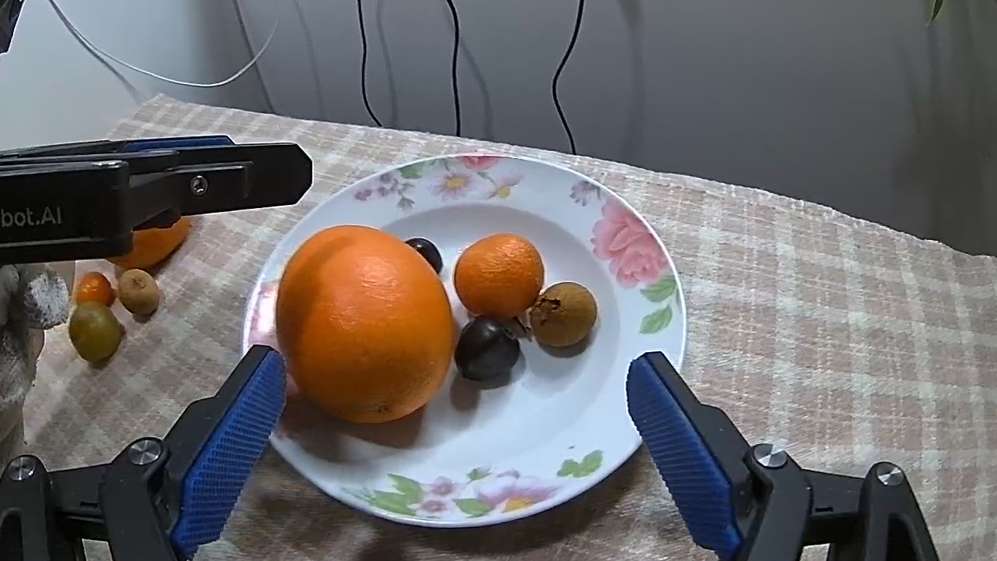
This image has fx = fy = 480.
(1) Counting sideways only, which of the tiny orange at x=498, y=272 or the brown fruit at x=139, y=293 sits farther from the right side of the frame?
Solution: The brown fruit.
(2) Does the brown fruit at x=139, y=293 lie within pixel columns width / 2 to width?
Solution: No.
